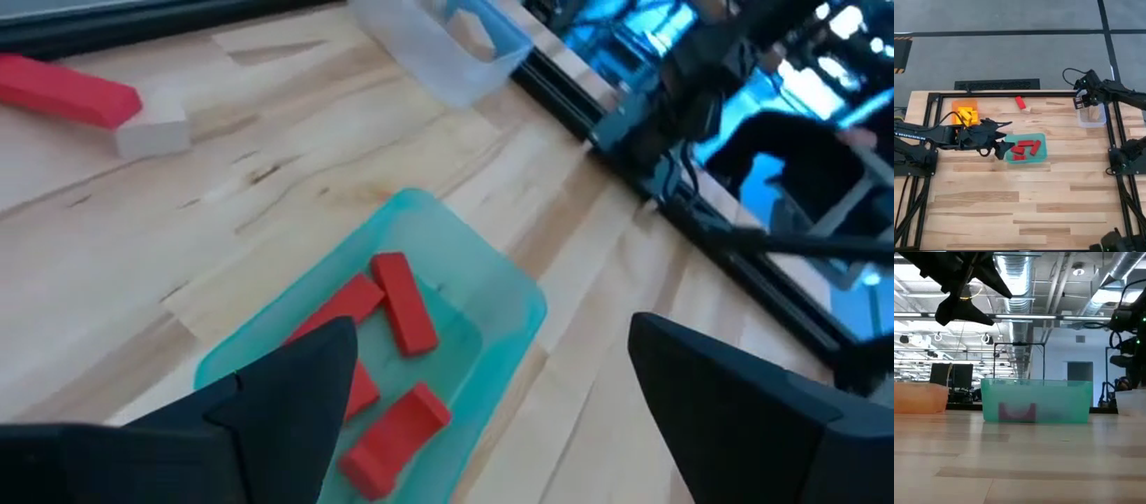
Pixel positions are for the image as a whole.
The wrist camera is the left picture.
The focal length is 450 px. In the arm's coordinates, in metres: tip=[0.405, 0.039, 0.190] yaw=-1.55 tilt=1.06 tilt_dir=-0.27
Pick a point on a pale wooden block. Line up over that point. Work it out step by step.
Pale wooden block: pixel (151, 135)
Where the gripper would land: (308, 479)
Offset right in the picture ≈ -0.144 m
Offset up in the picture ≈ 0.187 m
Picture right, in the arm's axes = (cos(yaw), sin(yaw)) = (cos(-1.55), sin(-1.55)) = (0.021, -1.000)
Picture up, in the arm's axes = (-sin(yaw), cos(yaw)) = (1.000, 0.021)
Move = offset right × picture right + offset up × picture up = -0.144 × (0.021, -1.000) + 0.187 × (1.000, 0.021) = (0.184, 0.148) m
Target = tip + move = (0.405, 0.039) + (0.184, 0.148) = (0.589, 0.187) m
Distance to move = √(0.184² + 0.148²) = 0.236 m
Lined up before moving (within 0.02 m)? 0.236 ≥ 0.02, so no
